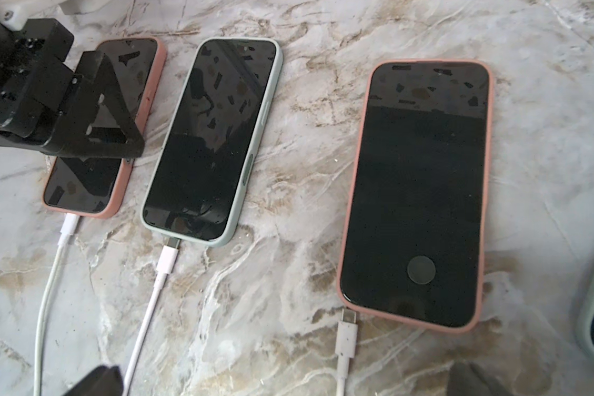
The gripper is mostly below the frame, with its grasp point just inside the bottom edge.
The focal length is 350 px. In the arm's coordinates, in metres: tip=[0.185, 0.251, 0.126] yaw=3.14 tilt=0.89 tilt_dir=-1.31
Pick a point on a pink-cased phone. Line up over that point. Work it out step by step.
Pink-cased phone: pixel (379, 313)
Going straight down, the gripper lands at: (353, 359)
Offset right in the image ~ 0.016 m
Offset up in the image ~ 0.021 m
Image right, in the arm's axes = (cos(yaw), sin(yaw)) = (cos(3.14), sin(3.14)) = (-1.000, 0.002)
Image up, in the arm's axes = (-sin(yaw), cos(yaw)) = (-0.002, -1.000)
Move = offset right * image right + offset up * image up = 0.016 * (-1.000, 0.002) + 0.021 * (-0.002, -1.000) = (-0.016, -0.021) m
Goal = tip + move = (0.185, 0.251) + (-0.016, -0.021) = (0.169, 0.230) m
Length of the move = sqrt((-0.016)**2 + (-0.021)**2) = 0.026 m
Lined up before moving (within 0.02 m)? 0.026 >= 0.02, so no
